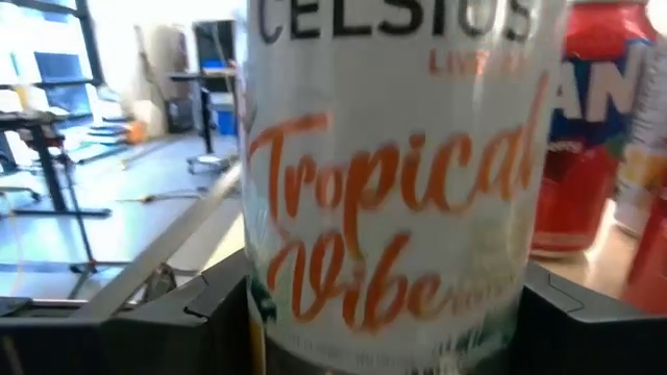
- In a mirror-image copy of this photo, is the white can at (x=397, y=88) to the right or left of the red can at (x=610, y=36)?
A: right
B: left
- A
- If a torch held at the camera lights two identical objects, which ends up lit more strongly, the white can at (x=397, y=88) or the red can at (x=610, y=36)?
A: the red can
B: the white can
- B
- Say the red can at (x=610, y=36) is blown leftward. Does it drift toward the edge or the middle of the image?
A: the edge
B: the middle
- B
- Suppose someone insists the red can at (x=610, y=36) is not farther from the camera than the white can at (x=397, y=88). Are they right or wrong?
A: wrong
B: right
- A
